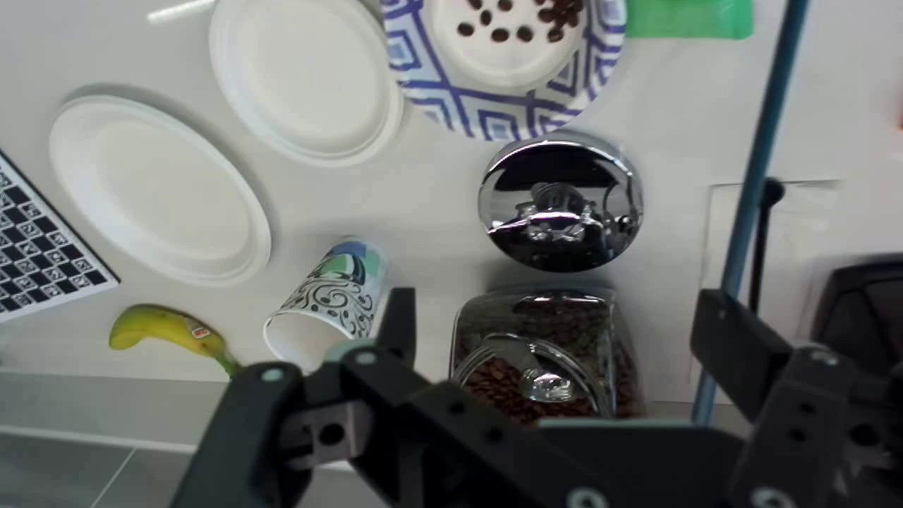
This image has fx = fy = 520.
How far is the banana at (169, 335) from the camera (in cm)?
63.8
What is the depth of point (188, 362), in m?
0.72
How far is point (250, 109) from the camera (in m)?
0.42
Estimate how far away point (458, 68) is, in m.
0.36
